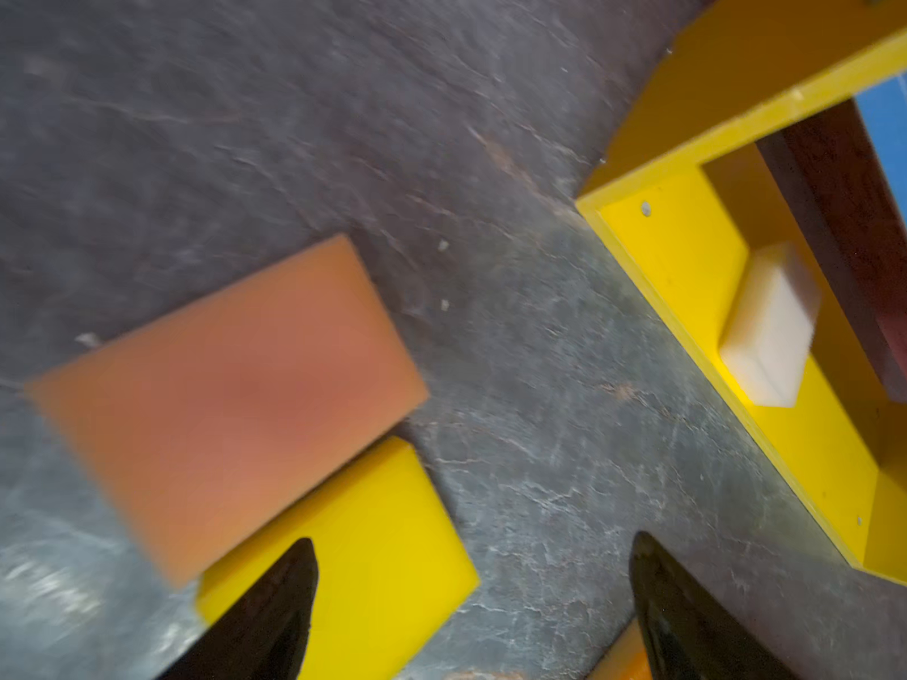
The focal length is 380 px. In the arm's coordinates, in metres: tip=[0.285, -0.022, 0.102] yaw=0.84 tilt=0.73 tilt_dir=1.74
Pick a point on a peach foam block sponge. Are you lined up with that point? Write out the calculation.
Peach foam block sponge: at (210, 414)
Spot straight below the gripper: (385, 487)
Offset right in the image ≈ -0.059 m
Offset up in the image ≈ 0.030 m
Image right, in the arm's axes = (cos(yaw), sin(yaw)) = (cos(0.84), sin(0.84)) = (0.667, 0.745)
Image up, in the arm's axes = (-sin(yaw), cos(yaw)) = (-0.745, 0.667)
Move = offset right · image right + offset up · image up = -0.059 · (0.667, 0.745) + 0.030 · (-0.745, 0.667) = (-0.062, -0.024) m
Target = tip + move = (0.285, -0.022) + (-0.062, -0.024) = (0.223, -0.046) m
Distance to move = √((-0.062)² + (-0.024)²) = 0.066 m
Lined up (within 0.02 m)? 0.066 ≥ 0.02, so no
